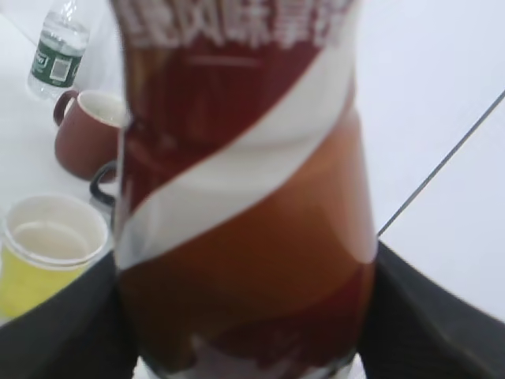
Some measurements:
To pick up the maroon mug, how wide is it across, in inches?
=> 2.9 in.
How long do you think the maroon mug is, in inches?
=> 4.1 in.
Estimate how far the maroon mug located at (91, 122) lies from the bottle located at (65, 29) in the physical scene. I need it in inches.
=> 6.9 in.
Please tell me whether the maroon mug or the bottle located at (65, 29) is farther from the camera.
=> The bottle.
